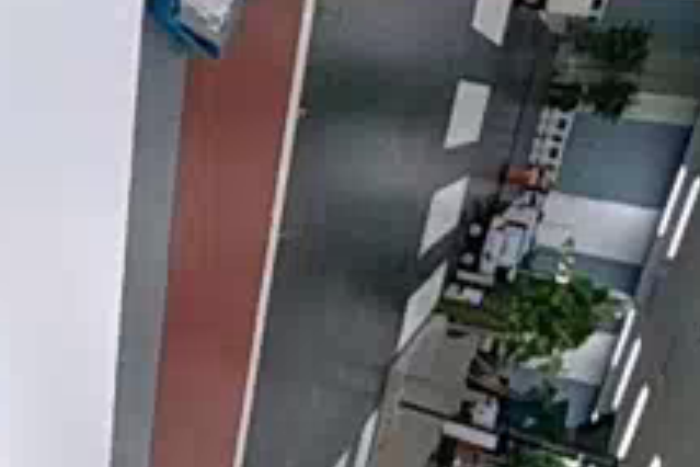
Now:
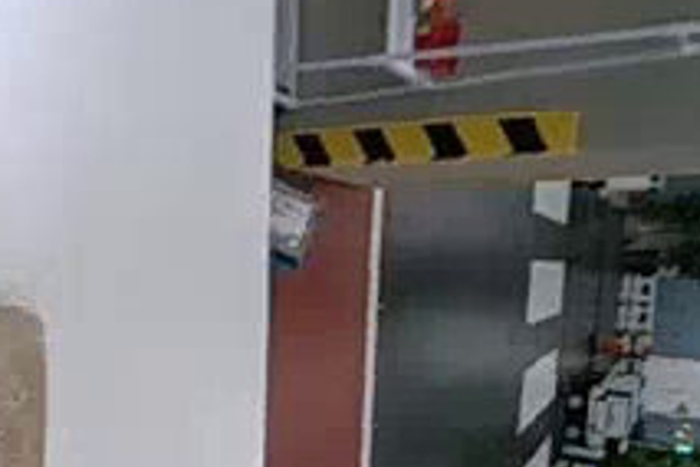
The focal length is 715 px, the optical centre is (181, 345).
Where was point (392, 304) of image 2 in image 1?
[313, 111]
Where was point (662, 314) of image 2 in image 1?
[571, 150]
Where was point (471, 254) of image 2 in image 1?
[400, 67]
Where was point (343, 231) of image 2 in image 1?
[270, 21]
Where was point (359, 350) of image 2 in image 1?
[274, 156]
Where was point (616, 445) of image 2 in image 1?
[505, 273]
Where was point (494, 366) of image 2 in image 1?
[406, 188]
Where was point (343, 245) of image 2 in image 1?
[269, 38]
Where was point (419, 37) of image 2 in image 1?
out of view
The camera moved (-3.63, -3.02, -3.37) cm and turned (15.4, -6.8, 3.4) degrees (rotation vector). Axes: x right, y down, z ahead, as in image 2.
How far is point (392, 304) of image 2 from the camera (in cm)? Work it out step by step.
In image 1: (313, 111)
Lens distortion: small
Corrected for the turn = (313, 111) rotated by (-15.4, 6.8, -3.4) degrees = (386, 298)
Parallax in x = 386 - 392 = -6 px, too small to triangulate
Estimated depth ≈ 322.4 cm
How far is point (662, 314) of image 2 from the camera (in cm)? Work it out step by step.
In image 1: (571, 150)
Lens distortion: small
Corrected for the turn = (571, 150) rotated by (-15.4, 6.8, -3.4) degrees = (663, 314)
Parallax in x = 663 - 662 = 1 px, too small to triangulate
Estimated depth ≈ 1326.3 cm
